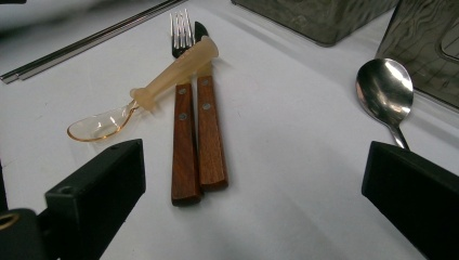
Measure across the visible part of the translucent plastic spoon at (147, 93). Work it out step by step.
Actual size ≈ 12.6 cm
Endpoints: (77, 140), (217, 47)
Apparent size = √((217 - 77)² + (140 - 47)²) = 168 px
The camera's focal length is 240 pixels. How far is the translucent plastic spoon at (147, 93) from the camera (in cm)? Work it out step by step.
Depth = focal length · actual size / apparent size = 240 · 12.6 / 168 = 18.0 cm
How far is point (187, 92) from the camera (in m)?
0.180
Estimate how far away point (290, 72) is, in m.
0.197
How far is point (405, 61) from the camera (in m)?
0.168
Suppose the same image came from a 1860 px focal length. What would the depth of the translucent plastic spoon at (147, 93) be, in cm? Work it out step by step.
Depth = focal length · actual size / apparent size = 1860 · 12.6 / 168 = 139.5 cm
